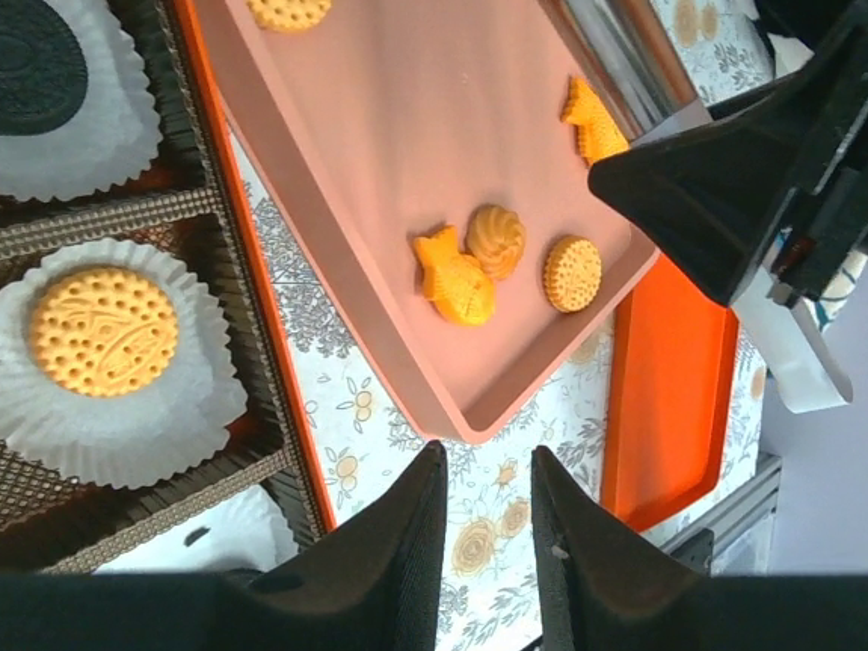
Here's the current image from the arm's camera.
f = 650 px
Q: which direction in depth does the swirl at <494, 234> travel to get to the round cookie at <103, 317>: farther from the camera or closer to it?
A: closer
Q: Is the gripper's fingertip position past the pink tray at <396, 104> after moving 0.1 m forward? (Y/N)
A: N
Q: Look at the swirl at <494, 234>: is the round cookie at <103, 317> to its left or its right in the photo?
A: left
Q: From the camera's view, is my hand to the left of the pink tray at <396, 104>? (Y/N)
A: N
Q: To head to the round cookie at <103, 317>, should the pink tray at <396, 104> move down or up in the image?
A: down
Q: Determine whether the pink tray at <396, 104> is down or up from the swirl at <494, 234> in the image.
A: up
